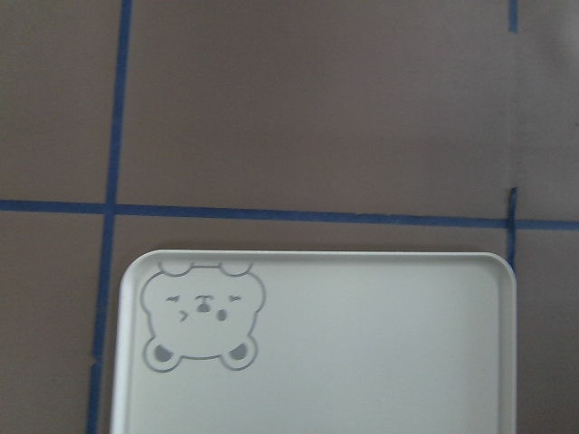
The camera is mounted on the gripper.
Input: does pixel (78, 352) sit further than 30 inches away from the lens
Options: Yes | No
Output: No
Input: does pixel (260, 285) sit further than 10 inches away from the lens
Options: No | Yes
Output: Yes
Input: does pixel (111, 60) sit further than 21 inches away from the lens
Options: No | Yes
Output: No
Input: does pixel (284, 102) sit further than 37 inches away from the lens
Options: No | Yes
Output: No
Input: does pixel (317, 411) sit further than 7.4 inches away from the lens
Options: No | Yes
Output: Yes
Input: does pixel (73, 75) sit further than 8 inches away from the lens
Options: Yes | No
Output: Yes
